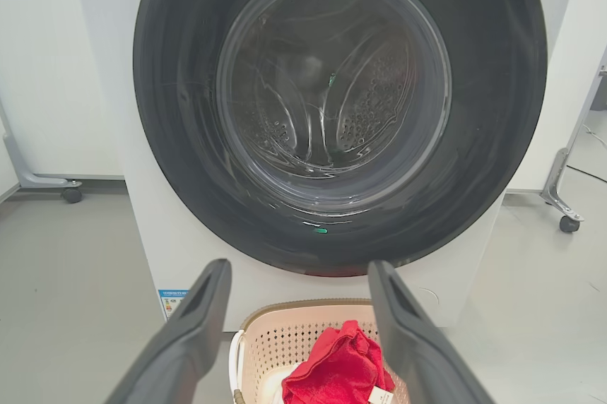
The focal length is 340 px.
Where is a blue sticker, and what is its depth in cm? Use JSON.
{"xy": [169, 296], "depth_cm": 61.2}
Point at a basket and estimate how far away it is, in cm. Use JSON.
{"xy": [275, 337], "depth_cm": 59.1}
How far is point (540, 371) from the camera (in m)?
0.653
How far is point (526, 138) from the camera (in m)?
0.385
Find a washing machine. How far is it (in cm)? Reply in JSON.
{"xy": [323, 91], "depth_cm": 47.0}
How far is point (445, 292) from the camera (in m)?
0.644
